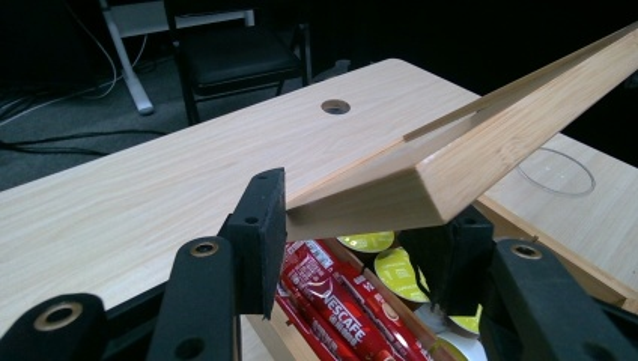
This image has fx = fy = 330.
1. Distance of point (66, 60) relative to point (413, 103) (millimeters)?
1577mm
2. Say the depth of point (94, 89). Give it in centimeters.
177.7cm
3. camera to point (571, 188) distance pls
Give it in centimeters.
43.0cm
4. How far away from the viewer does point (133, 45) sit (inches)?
73.9in
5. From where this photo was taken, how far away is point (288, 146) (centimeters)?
47.2cm
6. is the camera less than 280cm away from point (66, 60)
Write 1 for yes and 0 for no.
1
